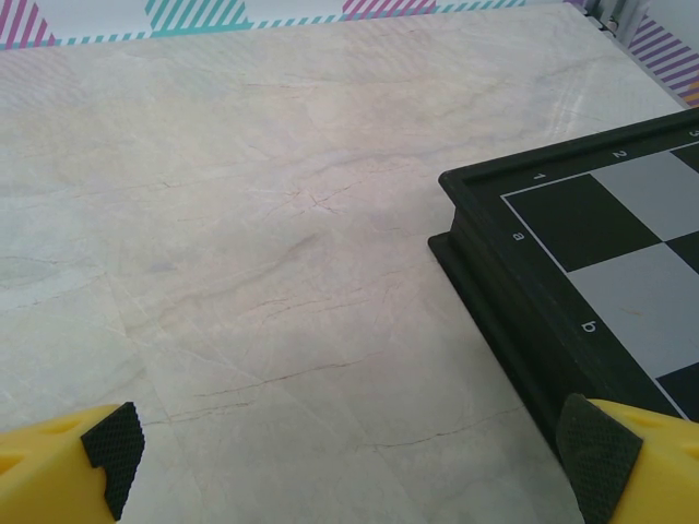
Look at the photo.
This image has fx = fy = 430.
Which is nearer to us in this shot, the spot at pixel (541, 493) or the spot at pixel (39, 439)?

the spot at pixel (39, 439)

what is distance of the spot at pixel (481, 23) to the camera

35.2 cm

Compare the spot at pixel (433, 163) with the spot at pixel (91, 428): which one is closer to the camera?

the spot at pixel (91, 428)

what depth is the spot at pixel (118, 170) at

25.0 cm

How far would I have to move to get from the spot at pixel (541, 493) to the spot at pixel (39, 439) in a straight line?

14.1 cm

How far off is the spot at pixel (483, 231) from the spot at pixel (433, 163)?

9.6 cm

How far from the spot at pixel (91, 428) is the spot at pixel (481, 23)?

39.2 cm

